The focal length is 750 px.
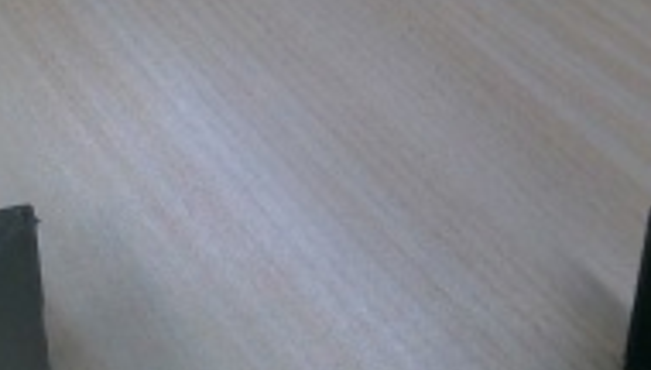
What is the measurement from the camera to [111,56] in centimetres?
12.6

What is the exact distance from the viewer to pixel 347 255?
0.110m

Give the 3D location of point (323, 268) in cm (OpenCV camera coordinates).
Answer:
(0.0, 1.2, 10.9)

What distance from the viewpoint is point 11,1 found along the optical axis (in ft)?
0.431

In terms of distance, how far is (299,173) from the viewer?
11.7 centimetres

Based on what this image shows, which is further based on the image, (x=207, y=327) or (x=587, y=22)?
(x=587, y=22)

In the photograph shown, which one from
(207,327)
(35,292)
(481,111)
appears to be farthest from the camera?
(481,111)

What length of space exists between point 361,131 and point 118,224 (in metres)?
0.041

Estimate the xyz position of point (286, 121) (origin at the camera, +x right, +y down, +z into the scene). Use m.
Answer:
(-0.007, -0.010, 0.121)

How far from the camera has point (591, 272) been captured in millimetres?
111

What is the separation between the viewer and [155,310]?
0.341ft

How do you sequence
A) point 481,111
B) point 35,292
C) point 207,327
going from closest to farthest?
point 35,292
point 207,327
point 481,111

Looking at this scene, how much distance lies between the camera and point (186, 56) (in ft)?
0.417

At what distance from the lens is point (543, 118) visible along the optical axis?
0.124 metres

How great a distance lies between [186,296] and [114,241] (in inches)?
0.56

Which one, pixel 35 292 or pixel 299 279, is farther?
pixel 299 279

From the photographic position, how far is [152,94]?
0.123 meters

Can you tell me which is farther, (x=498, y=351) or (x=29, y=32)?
(x=29, y=32)

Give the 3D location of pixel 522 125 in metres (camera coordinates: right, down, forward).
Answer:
(0.032, -0.010, 0.123)

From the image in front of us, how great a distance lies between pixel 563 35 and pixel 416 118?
0.032m

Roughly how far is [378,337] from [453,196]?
0.085ft

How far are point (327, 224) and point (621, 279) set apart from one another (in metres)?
0.043

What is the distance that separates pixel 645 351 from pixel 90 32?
10.0 cm
